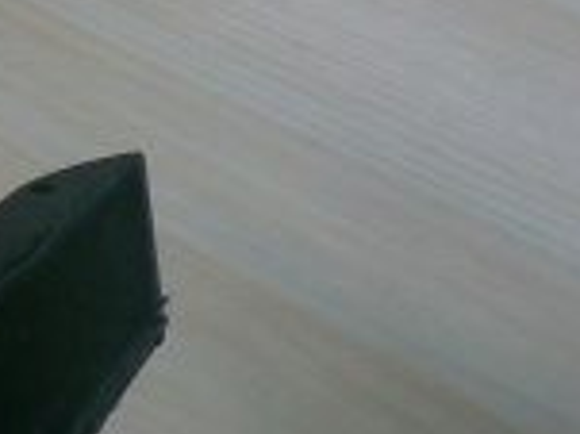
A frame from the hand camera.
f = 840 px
Prompt: How far is point (482, 128) from me, looking through this camera in mm? A rough figure will do. Tell me briefly.
Response: 157 millimetres, roughly.

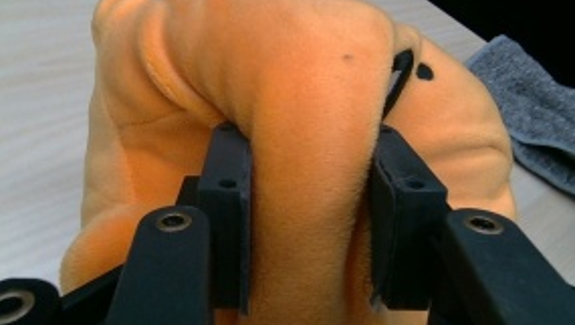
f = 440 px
Prompt: How far is point (521, 180) from me, looking through this camera in mm? A rough figure will do. Tell me briefly.
Response: 328 millimetres, roughly.

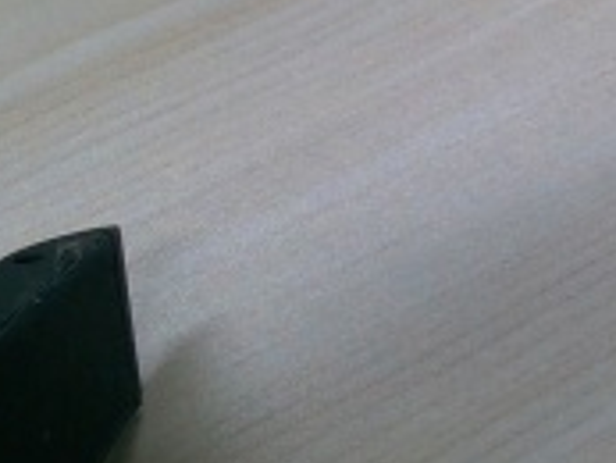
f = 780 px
Prompt: How far is point (496, 361) from me, looking through this camera in mm? A rough figure will do. Tell me briefly.
Response: 97 millimetres, roughly.

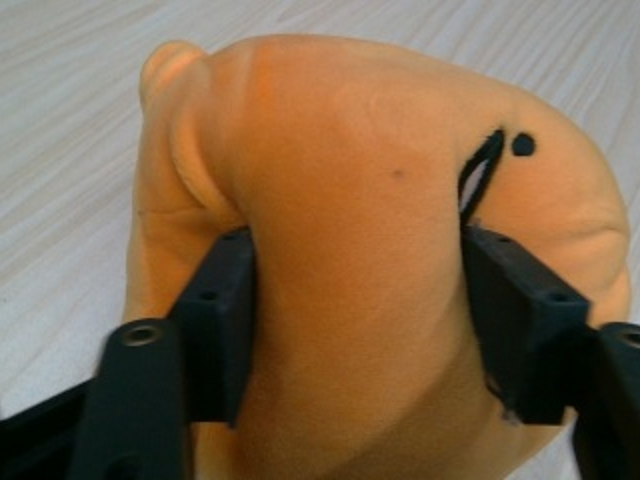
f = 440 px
Prompt: How far is point (51, 379) from me, looking through this camera in mm? A rough figure will do. Tell me briefly.
Response: 149 millimetres, roughly.

